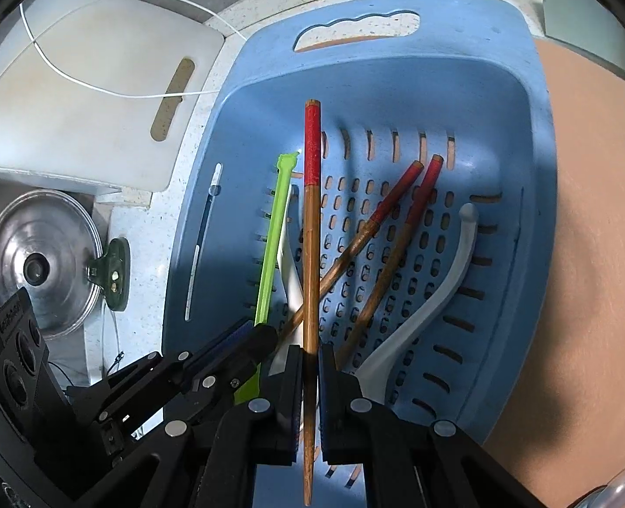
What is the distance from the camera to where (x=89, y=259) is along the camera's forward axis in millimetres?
408

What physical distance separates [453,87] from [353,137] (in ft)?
0.281

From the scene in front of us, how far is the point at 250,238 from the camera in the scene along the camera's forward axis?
0.627 ft

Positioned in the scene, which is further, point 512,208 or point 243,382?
point 243,382

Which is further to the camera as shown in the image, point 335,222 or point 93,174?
point 93,174

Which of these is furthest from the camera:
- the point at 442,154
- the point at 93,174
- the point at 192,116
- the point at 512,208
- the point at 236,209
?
the point at 192,116

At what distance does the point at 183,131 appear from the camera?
1.035 feet

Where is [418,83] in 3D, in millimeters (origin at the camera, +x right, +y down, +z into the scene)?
(49, -81, 101)

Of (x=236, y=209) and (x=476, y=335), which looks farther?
(x=236, y=209)

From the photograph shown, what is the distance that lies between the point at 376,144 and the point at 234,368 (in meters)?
0.158

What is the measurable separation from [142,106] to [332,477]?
1.457 feet

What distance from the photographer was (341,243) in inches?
6.87

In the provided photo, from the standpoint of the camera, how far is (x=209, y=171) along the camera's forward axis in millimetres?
154

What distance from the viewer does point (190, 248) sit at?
0.510 ft

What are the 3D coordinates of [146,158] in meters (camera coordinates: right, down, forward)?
(-0.212, -0.129, 0.286)

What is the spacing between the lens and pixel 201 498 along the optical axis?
1.39 inches

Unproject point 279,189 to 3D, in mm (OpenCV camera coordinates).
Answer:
(-19, -38, 154)

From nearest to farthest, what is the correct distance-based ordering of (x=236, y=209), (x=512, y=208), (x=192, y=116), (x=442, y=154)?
(x=512, y=208) < (x=442, y=154) < (x=236, y=209) < (x=192, y=116)

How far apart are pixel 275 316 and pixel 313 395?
0.096 m

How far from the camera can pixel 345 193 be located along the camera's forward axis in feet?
0.577

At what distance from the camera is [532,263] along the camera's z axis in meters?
0.060

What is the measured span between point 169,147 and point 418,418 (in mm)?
393

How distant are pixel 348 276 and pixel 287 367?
86 millimetres
